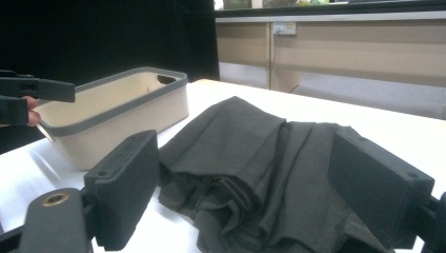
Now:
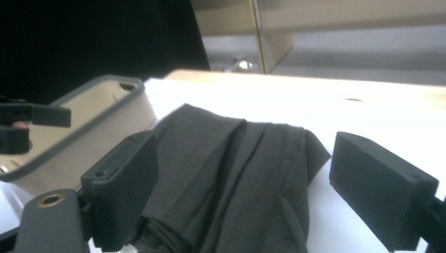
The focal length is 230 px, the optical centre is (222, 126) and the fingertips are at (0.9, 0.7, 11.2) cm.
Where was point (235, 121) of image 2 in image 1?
[279, 119]
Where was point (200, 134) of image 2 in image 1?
[254, 120]
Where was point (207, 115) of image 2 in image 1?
[256, 108]
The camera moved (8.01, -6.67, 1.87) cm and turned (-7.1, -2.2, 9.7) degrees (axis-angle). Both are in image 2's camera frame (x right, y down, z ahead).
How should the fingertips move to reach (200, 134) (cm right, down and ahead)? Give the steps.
In image 1: (254, 120)
Lens distortion: small
With the camera's turn undone = (254, 120) rotated by (7.1, 2.2, -9.7) degrees = (260, 85)
Shift in x = 260 - 200 = 60 px
Pixels from centre = 260 - 222 = 38 px
Depth = (focal length × move right - pixels from centre × move ahead) / shift = (230 × 8.01 - 38 × 1.87) / 60 = (1842.3 - 71.06) / 60 = 1771.24 / 60 = 29.5 cm
Right of the camera = (x - centre x) × depth / focal length = (200 - 222) × 29.5 / 230 = -2.8 cm
Down from the camera = (y - centre y) × depth / focal length = (134 - 126) × 29.5 / 230 = 1.0 cm
Offset = (right, down, depth) - fingertips = (-2.8, 1.0, 29.5) - (0.9, 0.7, 11.2) = (-3.7, 0.3, 18.3) cm
If I closed now, would that point be between the fingertips? no
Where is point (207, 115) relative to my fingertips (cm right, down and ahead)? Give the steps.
In image 1: (256, 108)
Lens distortion: small
With the camera's turn undone = (256, 108) rotated by (7.1, 2.2, -9.7) degrees = (260, 72)
Shift in x = 260 - 207 = 53 px
Pixels from centre = 260 - 222 = 38 px
Depth = (focal length × move right - pixels from centre × move ahead) / shift = (230 × 8.01 - 38 × 1.87) / 53 = (1842.3 - 71.06) / 53 = 1771.24 / 53 = 33.4 cm
Right of the camera = (x - centre x) × depth / focal length = (207 - 222) × 33.4 / 230 = -2.2 cm
Down from the camera = (y - centre y) × depth / focal length = (115 - 126) × 33.4 / 230 = -1.6 cm
Offset = (right, down, depth) - fingertips = (-2.2, -1.6, 33.4) - (0.9, 0.7, 11.2) = (-3.1, -2.3, 22.2) cm
If I closed now, would that point be between the fingertips? no
